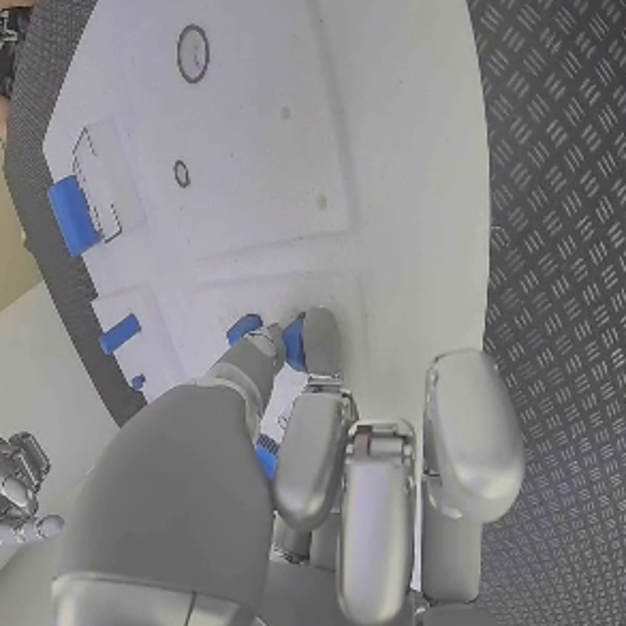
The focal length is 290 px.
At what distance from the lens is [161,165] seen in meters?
0.149

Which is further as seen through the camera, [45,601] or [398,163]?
[45,601]

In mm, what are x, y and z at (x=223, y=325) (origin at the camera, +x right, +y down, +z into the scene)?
(-56, 5, 176)

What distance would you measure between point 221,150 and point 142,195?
88 mm

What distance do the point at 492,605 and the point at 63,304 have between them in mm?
744

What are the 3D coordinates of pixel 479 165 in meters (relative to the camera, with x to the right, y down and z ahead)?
(0.054, -0.040, 0.085)

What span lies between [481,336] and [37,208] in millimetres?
581

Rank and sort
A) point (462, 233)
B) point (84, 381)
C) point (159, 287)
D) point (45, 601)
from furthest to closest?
point (84, 381) > point (45, 601) > point (159, 287) > point (462, 233)

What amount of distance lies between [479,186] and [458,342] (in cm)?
4.6

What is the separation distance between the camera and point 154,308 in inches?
8.59

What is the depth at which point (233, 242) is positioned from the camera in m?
0.141

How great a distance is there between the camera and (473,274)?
0.320 feet

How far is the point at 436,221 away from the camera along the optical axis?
98 mm

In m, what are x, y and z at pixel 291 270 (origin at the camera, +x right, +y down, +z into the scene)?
(-0.009, -0.016, 0.134)

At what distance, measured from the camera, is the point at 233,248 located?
144 millimetres

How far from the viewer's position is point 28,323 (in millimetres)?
943

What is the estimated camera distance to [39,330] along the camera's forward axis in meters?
0.988

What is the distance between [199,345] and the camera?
20.2 centimetres

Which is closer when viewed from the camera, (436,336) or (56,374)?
(436,336)

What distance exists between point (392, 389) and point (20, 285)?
236.7 cm

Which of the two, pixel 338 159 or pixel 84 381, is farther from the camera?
pixel 84 381

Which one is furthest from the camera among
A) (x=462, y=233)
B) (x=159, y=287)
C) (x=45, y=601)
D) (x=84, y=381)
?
(x=84, y=381)

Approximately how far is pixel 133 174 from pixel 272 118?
122 mm
